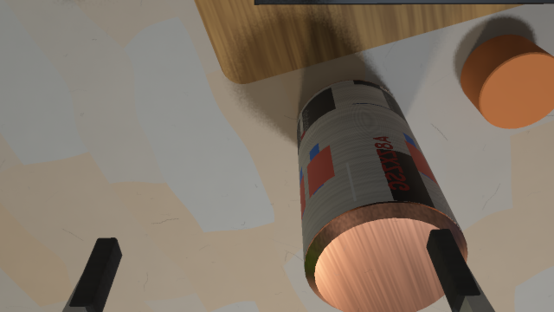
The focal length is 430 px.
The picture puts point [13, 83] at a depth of 0.263 m.
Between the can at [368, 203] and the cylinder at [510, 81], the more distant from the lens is the cylinder.
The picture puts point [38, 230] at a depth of 0.329 m.
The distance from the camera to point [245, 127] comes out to 0.278 m.
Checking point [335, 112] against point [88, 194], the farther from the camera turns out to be point [88, 194].
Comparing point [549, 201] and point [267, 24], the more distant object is point [549, 201].
